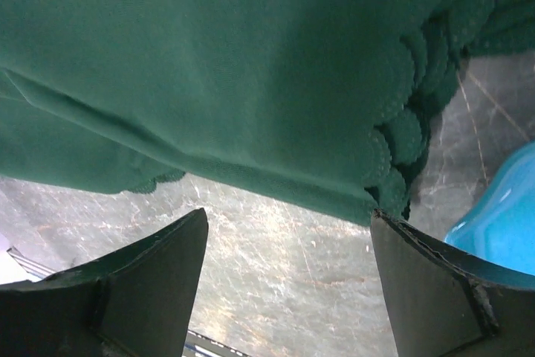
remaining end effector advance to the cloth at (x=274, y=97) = 0.05m
